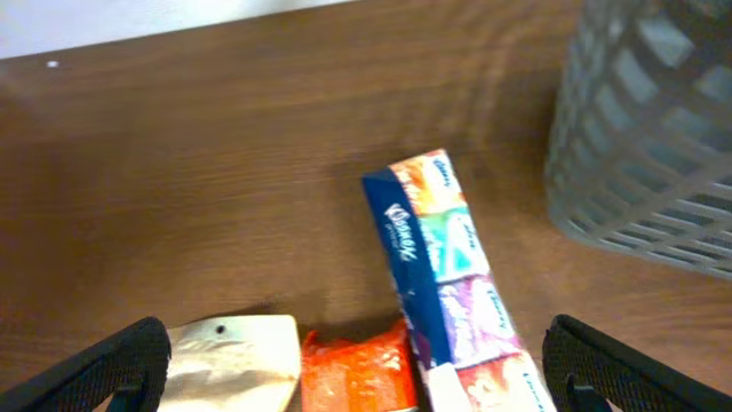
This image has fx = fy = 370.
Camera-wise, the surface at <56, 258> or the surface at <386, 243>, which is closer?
surface at <386, 243>

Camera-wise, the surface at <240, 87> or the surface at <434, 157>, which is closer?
surface at <434, 157>

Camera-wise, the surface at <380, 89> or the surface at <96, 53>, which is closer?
surface at <380, 89>

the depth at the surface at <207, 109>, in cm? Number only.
42.3

